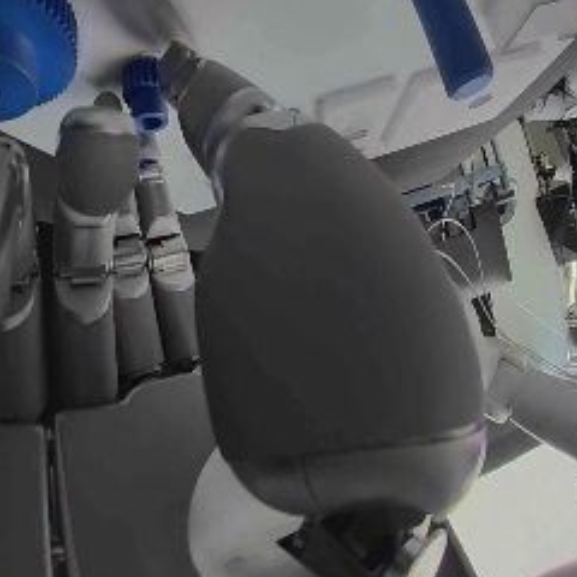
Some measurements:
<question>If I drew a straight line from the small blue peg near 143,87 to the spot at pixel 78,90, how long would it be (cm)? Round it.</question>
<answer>4 cm.</answer>
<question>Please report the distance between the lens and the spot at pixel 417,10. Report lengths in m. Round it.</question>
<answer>0.08 m.</answer>
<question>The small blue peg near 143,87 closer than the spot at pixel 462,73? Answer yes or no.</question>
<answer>No.</answer>
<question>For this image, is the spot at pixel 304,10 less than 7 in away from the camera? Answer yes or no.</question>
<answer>Yes.</answer>
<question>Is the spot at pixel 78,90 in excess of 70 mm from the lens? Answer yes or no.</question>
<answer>Yes.</answer>
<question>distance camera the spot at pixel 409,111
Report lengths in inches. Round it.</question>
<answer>9 in.</answer>
